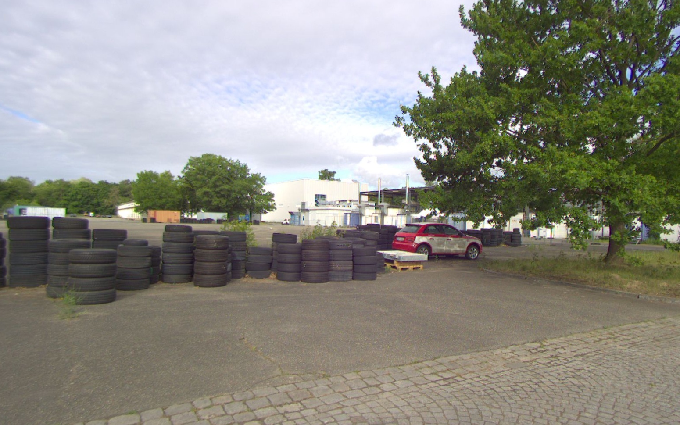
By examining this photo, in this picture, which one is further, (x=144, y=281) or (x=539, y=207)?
(x=539, y=207)

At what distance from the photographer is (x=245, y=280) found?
9.35m

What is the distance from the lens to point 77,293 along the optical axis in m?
6.54

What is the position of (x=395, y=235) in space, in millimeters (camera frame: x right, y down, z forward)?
(2227, 912, 17410)

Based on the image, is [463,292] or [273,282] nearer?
[463,292]

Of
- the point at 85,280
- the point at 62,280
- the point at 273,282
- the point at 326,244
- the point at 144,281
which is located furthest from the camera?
the point at 326,244

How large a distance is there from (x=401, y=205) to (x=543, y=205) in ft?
230

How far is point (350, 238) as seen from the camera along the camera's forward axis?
12.2 m

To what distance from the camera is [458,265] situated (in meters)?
14.0

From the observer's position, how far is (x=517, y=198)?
39.2 feet

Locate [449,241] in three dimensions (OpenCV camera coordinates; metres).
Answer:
(4.44, 1.12, 17.31)

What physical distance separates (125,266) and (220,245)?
1.80 meters

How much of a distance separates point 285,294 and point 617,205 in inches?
271

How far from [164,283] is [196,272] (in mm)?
647

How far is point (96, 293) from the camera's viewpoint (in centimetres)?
688

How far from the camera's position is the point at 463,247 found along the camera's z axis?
17.6 m

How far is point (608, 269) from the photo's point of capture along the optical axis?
10.9 metres

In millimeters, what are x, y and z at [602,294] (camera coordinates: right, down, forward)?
(5619, 1684, 9085)

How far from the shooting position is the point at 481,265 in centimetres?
1408

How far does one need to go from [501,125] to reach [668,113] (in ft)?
12.3

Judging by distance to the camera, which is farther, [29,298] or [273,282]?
[273,282]

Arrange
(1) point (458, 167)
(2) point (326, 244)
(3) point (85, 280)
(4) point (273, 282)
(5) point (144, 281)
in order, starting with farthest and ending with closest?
(1) point (458, 167) → (2) point (326, 244) → (4) point (273, 282) → (5) point (144, 281) → (3) point (85, 280)

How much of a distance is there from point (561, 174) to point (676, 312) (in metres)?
3.18
